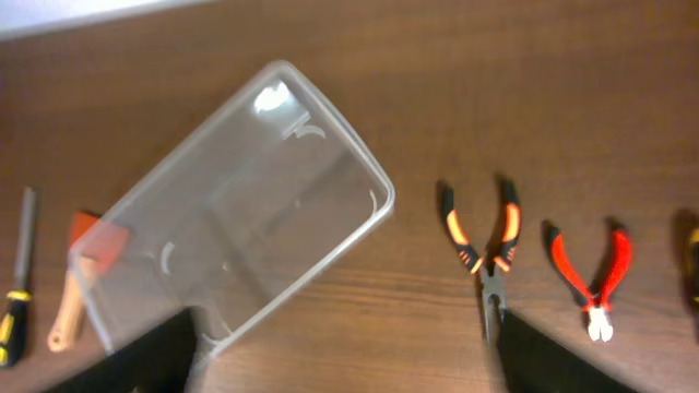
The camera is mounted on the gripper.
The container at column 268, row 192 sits 36 cm from the gripper's fingertips.
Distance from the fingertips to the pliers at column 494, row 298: 31 cm.
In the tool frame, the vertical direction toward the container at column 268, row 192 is down.
